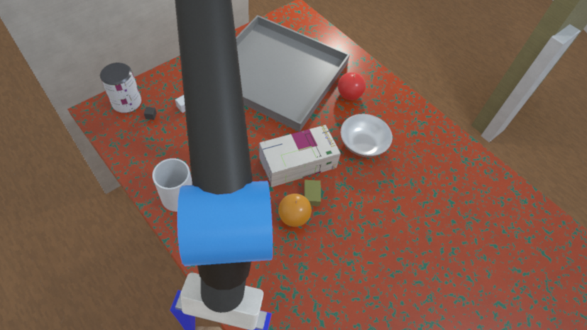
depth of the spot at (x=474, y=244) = 38.7 inches
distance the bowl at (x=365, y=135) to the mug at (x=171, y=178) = 19.5 inches
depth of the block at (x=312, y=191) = 39.4 inches
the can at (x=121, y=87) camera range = 40.9 inches
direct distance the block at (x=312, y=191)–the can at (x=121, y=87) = 20.4 inches
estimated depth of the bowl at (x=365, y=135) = 44.3 inches
